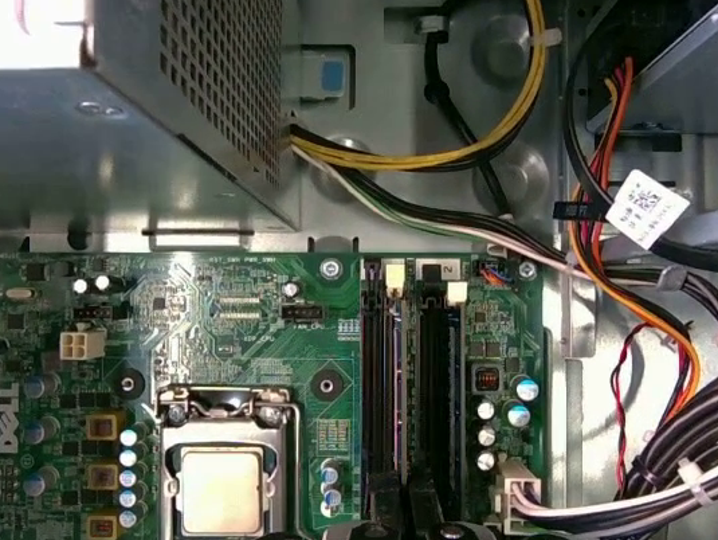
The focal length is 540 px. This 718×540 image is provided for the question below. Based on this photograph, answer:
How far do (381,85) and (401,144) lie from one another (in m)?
0.025

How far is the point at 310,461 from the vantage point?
195mm

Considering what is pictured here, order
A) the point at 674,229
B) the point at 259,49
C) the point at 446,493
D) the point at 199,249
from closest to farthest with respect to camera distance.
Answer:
the point at 674,229
the point at 259,49
the point at 446,493
the point at 199,249

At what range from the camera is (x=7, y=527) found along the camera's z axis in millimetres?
198

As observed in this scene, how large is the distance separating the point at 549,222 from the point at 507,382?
0.062 meters

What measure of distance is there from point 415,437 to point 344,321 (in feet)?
0.160

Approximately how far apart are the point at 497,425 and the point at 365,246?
0.082 m

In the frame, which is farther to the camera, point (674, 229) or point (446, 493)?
point (446, 493)

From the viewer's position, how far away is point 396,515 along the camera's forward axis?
0.120 meters

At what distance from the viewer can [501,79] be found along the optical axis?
209 millimetres

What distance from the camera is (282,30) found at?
0.576 feet

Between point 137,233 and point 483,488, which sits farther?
point 137,233

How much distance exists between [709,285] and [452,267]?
0.267ft

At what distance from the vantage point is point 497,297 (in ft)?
0.641

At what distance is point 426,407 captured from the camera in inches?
7.37

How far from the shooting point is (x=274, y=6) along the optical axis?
16.3 centimetres

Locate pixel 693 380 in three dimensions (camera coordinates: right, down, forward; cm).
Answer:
(11.8, 3.9, 18.3)

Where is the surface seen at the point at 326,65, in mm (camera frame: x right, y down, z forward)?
(-13, -81, 213)

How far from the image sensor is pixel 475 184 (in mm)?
205

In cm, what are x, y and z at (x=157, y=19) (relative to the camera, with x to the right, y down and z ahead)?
(-2.9, -3.6, 7.8)

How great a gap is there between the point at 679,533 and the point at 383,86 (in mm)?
213

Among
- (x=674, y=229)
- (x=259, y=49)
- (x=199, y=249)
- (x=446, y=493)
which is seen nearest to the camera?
(x=674, y=229)
